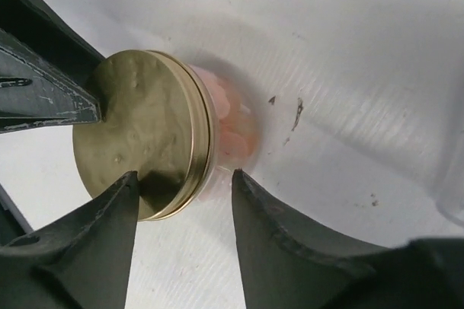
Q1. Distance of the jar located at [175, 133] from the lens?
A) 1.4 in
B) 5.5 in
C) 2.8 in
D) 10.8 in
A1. B) 5.5 in

